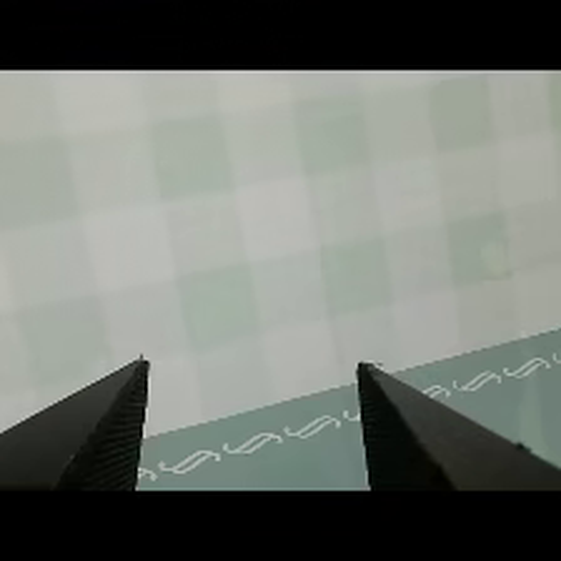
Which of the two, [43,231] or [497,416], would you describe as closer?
[43,231]

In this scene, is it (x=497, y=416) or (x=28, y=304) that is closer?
(x=28, y=304)

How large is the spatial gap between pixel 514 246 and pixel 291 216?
137 mm

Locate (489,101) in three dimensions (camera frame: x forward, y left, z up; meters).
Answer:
(0.341, -0.129, 0.107)

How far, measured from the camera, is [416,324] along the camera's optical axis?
0.337m

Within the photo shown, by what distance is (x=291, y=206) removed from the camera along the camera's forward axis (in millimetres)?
315

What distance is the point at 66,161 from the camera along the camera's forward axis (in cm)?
28.7

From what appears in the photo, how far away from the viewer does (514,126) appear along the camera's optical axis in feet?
1.133

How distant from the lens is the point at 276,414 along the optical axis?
32.0 cm

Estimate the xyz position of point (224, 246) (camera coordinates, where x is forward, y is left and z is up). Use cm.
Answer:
(30.7, 1.9, 2.2)

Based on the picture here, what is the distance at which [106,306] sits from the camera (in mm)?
294

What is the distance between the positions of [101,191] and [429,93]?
18.5 centimetres

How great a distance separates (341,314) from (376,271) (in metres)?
0.031

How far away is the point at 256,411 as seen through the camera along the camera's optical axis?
12.48 inches

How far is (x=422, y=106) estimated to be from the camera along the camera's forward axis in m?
0.330

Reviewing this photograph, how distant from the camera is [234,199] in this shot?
1.008 feet

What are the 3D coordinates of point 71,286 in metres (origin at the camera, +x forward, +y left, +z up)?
(0.290, 0.091, 0.002)

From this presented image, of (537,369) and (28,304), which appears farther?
(537,369)

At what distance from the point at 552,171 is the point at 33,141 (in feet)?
0.942

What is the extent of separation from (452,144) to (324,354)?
138 millimetres

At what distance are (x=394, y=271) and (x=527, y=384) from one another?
11.1 cm
